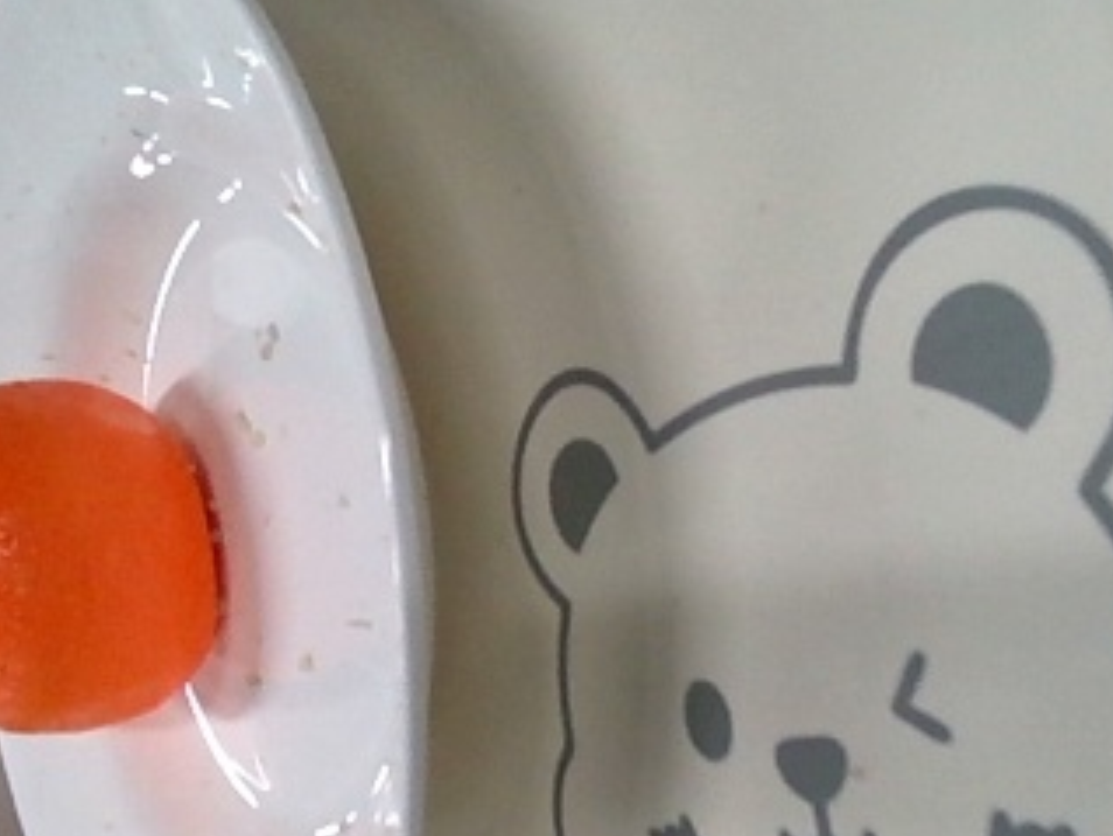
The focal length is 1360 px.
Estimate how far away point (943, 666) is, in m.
0.149
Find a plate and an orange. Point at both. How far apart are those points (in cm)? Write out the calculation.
Plate: at (155, 250), depth: about 28.3 cm
Orange: at (47, 505), depth: about 26.1 cm
Offset in the image plane: about 5.6 cm
Depth offset = 28.3 - 26.1 = 2.2 cm
Straight-line distance = sqrt(offset in the image plane^2 + depth offset^2) = sqrt(5.6^2 + 2.2^2) = 6.0 cm
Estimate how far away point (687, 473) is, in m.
0.179
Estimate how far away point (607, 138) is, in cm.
18.4
